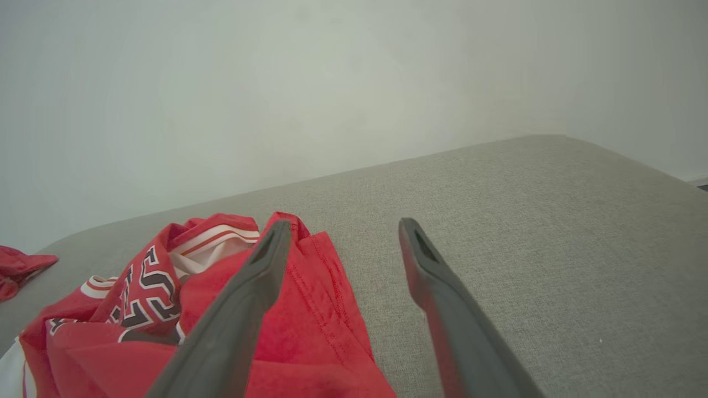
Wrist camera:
Which is the far one, pixel (595, 213) or pixel (617, 297)?
pixel (595, 213)
Measure pixel (308, 105) to pixel (228, 340), straight line. In millimetres, please. Digits only.
570
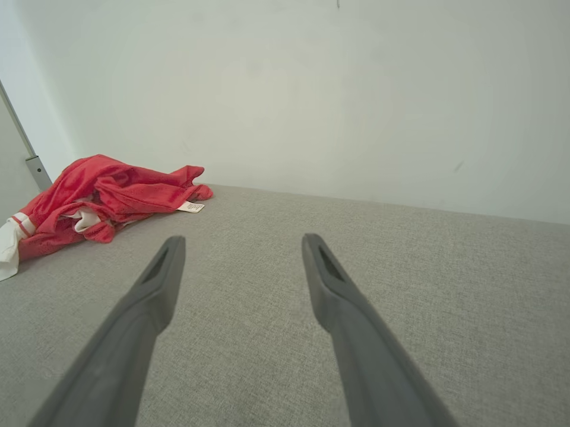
Which is the far one, pixel (506, 395) or pixel (204, 145)?
pixel (204, 145)
Measure pixel (126, 155) to pixel (103, 303), straight line. In millimetres, please. Digits only.
728
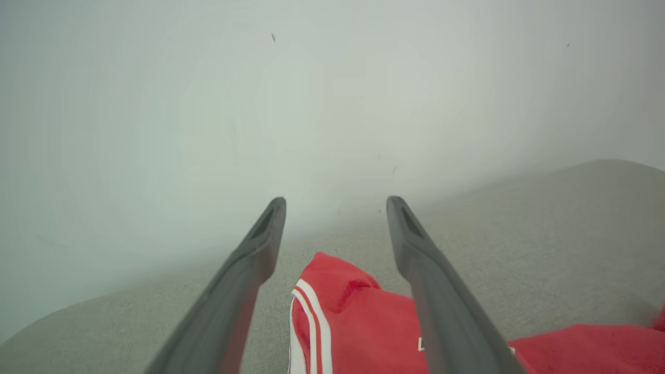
Which is the far one, pixel (515, 128) or pixel (65, 78)?
pixel (515, 128)
Measure pixel (183, 82) to pixel (515, 128), straight line. In millimetres, please. Digits only.
606
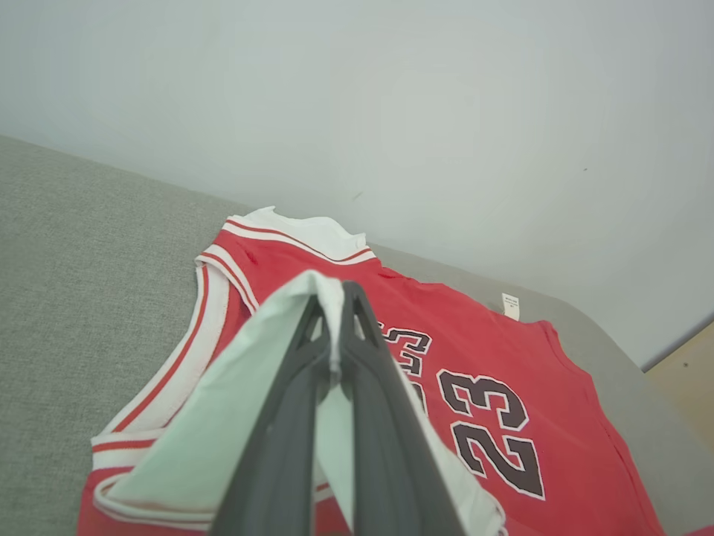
Which is the far one, pixel (198, 160) or pixel (503, 481)?
pixel (198, 160)
Measure pixel (503, 481) to pixel (454, 77), straight line. In millimetres, please. Digits only.
512
